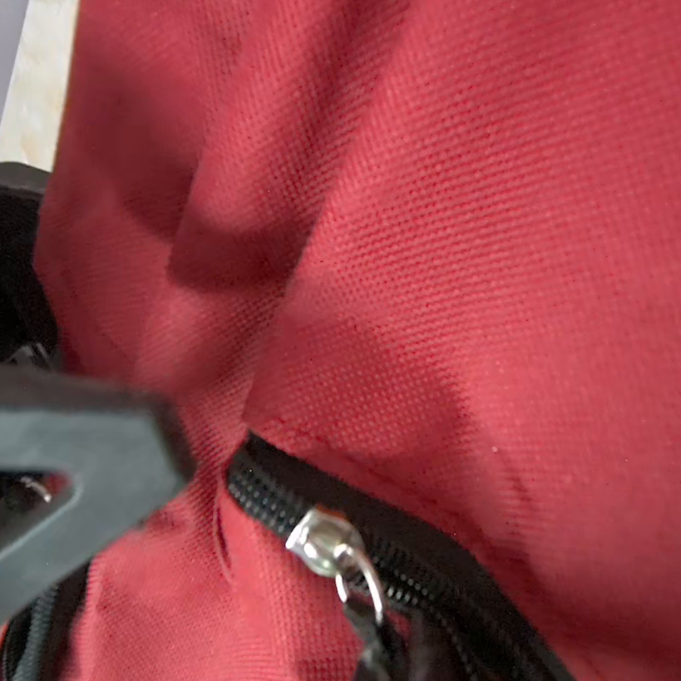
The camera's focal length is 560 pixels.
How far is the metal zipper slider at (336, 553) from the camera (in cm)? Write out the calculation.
Physical size: about 2.0 cm
Edge pixels: (301, 519), (384, 600)
Apparent size = sqrt((384 - 301)^2 + (600 - 519)^2) = 116 px
Distance = focal length * physical size / apparent size = 560 * 2.0 / 116 = 9.7 cm
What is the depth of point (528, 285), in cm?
8.3
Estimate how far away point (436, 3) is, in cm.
7.8
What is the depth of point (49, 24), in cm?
38.9
